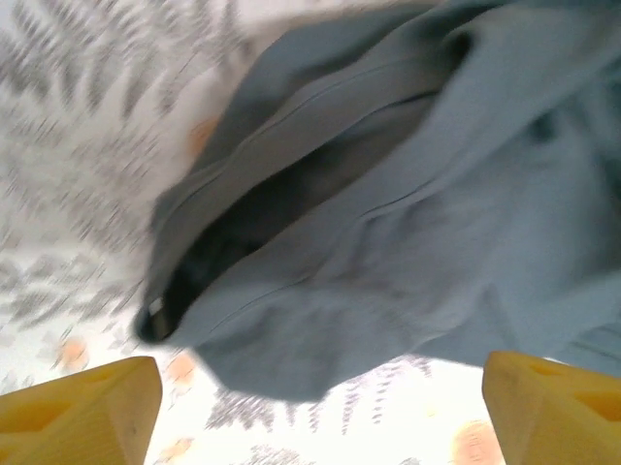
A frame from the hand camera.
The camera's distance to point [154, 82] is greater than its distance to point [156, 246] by 0.030 m.
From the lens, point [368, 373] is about 0.233 m away.
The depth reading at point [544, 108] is 0.183 m.
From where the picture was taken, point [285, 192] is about 0.192 m away.
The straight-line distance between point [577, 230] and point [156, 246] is 0.219 m.
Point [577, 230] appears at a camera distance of 0.195 m.
